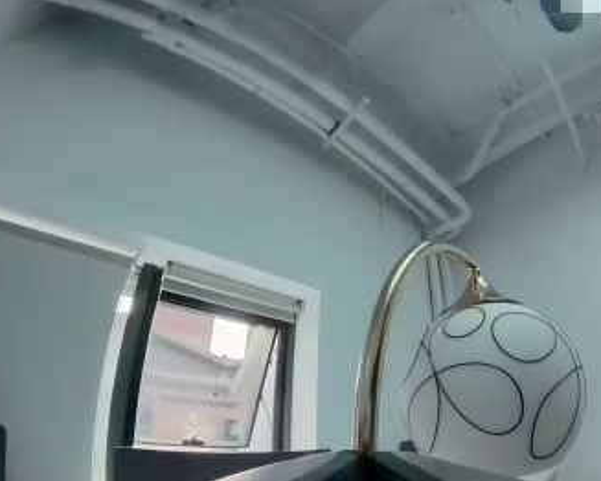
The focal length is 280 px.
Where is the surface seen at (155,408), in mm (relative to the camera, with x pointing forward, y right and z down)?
(1030, -670, 679)

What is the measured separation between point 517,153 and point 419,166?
46.83 inches

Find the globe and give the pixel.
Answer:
[495,391]

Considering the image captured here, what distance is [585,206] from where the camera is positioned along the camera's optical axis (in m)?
1.424

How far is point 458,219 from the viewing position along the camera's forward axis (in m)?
2.045

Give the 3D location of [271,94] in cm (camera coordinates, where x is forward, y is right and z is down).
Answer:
(157.0, -17.9, -81.3)

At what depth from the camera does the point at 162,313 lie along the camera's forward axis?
1229 millimetres

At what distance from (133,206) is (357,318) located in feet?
3.794

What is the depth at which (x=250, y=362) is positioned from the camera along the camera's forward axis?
1.329 meters

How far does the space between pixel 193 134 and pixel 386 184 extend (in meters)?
1.270

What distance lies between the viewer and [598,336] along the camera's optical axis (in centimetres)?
102.7

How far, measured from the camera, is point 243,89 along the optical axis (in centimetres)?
185.1

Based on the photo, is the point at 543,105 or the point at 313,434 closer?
the point at 313,434

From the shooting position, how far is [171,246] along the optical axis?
3.686 feet

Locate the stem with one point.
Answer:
[372,402]

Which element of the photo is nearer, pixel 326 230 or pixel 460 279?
pixel 326 230

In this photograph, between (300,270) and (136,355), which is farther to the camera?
(300,270)

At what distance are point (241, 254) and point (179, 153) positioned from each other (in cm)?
57.4

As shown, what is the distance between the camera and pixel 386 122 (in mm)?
2297
